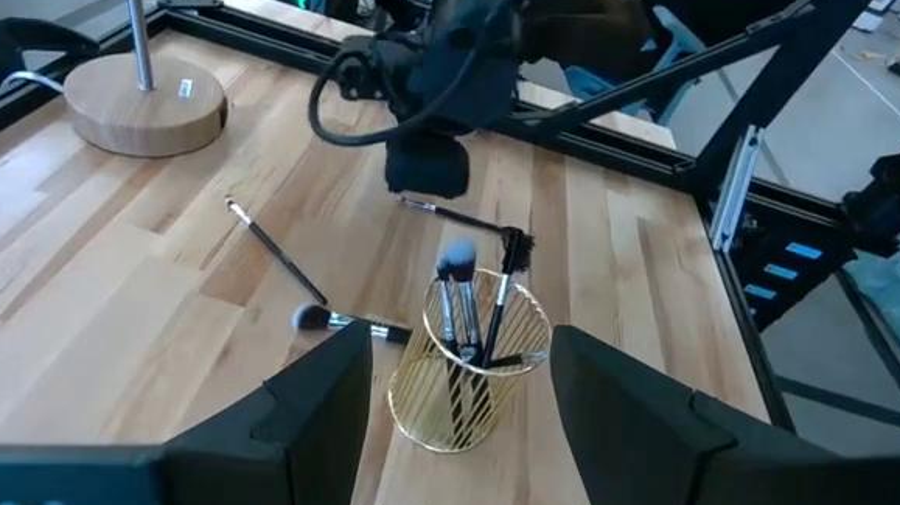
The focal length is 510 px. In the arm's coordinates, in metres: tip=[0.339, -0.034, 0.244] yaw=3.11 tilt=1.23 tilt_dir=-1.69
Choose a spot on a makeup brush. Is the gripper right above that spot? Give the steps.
Makeup brush: at (518, 241)
Going straight down, the gripper lands: below the image
Gap right in the image ~ 0.072 m
Gap up in the image ~ 0.174 m
Image right, in the arm's axes = (cos(yaw), sin(yaw)) = (cos(3.11), sin(3.11)) = (-1.000, 0.032)
Image up, in the arm's axes = (-sin(yaw), cos(yaw)) = (-0.032, -1.000)
Move = gap right * image right + gap up * image up = 0.072 * (-1.000, 0.032) + 0.174 * (-0.032, -1.000) = (-0.078, -0.172) m
Goal = tip + move = (0.339, -0.034) + (-0.078, -0.172) = (0.261, -0.206) m
Length of the move = sqrt((-0.078)**2 + (-0.172)**2) = 0.189 m
Lined up (within 0.02 m)? 0.189 >= 0.02, so no
